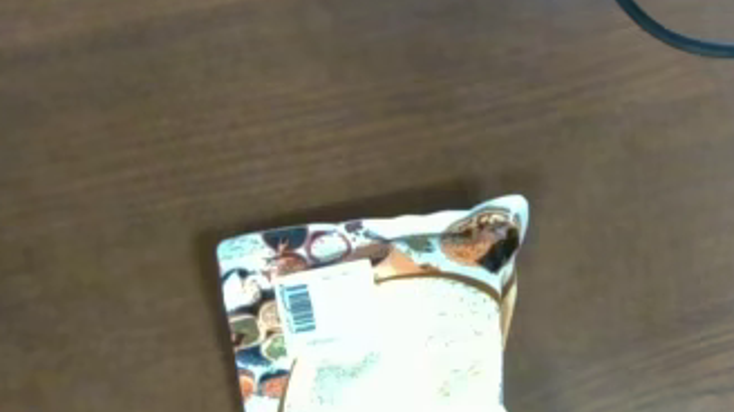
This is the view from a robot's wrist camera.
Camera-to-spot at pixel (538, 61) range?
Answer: approx. 39.8 centimetres
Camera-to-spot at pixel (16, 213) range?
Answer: approx. 37.3 centimetres
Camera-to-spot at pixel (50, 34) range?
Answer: approx. 38.9 centimetres
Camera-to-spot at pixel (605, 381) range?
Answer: approx. 37.1 centimetres
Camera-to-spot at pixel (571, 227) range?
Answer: approx. 38.3 centimetres
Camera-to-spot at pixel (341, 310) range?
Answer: approx. 35.8 centimetres
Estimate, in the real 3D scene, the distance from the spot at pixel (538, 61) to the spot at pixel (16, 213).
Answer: approx. 28.3 centimetres
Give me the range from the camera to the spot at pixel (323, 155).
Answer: approx. 38.4 centimetres
